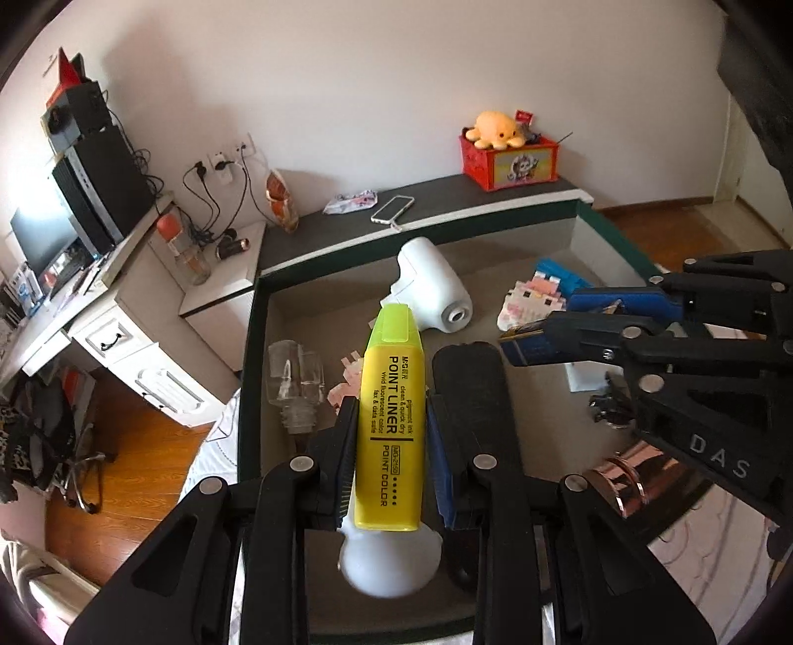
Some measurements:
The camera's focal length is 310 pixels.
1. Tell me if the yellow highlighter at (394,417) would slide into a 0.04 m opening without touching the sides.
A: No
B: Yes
B
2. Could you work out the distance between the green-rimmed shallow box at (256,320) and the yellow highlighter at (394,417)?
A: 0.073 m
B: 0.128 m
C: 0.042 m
B
